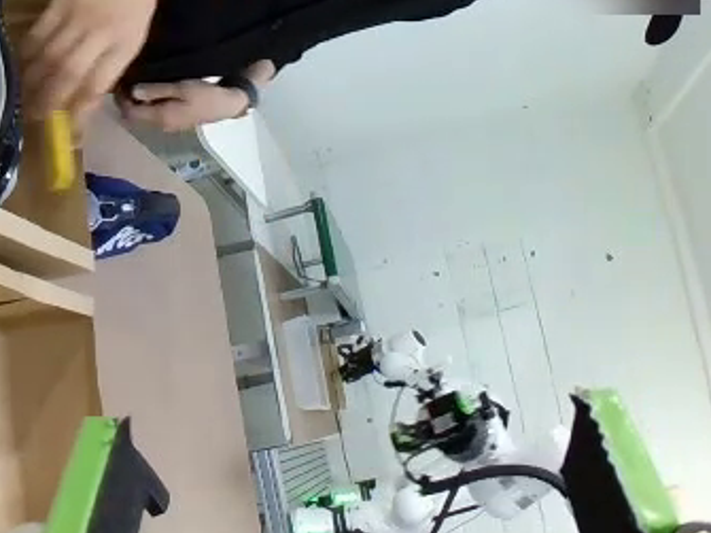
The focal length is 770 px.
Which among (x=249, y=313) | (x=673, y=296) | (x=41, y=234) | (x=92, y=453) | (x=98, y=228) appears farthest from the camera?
(x=673, y=296)

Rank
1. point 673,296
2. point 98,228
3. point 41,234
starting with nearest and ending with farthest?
point 41,234, point 98,228, point 673,296

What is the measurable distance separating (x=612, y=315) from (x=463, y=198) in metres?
0.949

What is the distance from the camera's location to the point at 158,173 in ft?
3.490

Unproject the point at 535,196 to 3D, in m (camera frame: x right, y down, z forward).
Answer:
(0.923, -0.351, 3.854)

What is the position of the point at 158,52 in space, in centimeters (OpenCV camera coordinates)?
(-22.6, -24.6, 84.2)

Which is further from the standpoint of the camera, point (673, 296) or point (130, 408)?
point (673, 296)

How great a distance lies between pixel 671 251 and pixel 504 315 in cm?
94.8

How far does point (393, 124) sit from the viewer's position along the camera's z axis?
12.951 feet

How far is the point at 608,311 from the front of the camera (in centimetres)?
363.2

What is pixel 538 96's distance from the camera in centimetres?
389.6

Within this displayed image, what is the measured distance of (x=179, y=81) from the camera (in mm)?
882

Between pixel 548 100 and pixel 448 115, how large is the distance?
0.553 m

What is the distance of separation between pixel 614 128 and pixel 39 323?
384.3 centimetres

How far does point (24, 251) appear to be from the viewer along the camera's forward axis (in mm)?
492

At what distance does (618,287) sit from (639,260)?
0.631 feet

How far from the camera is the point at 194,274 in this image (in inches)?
44.92

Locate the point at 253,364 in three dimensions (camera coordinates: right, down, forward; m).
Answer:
(-0.277, 0.268, 2.083)

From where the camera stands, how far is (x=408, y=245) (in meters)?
3.807

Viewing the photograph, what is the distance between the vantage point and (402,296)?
372.1cm

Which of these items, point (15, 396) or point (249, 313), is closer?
point (15, 396)

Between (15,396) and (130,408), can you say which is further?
(130,408)

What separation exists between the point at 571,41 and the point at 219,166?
247.6 cm
